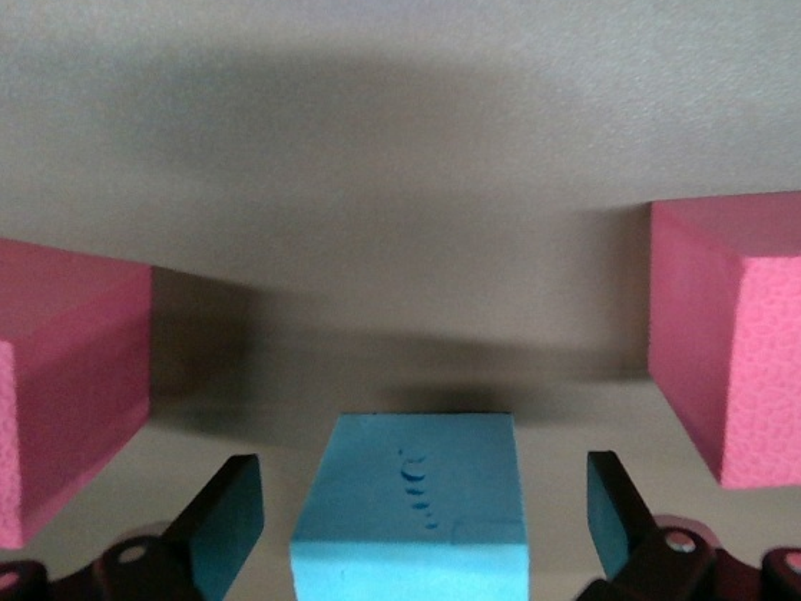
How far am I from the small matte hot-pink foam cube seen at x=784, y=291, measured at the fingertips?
4.2 in.
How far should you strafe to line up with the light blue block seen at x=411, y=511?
Left: 0.1 in.
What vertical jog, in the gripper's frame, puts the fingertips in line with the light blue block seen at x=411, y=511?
Down: 0.3 in.
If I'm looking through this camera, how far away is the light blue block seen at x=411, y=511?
5.9 in.
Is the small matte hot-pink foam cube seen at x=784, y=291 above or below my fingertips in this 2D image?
Above.
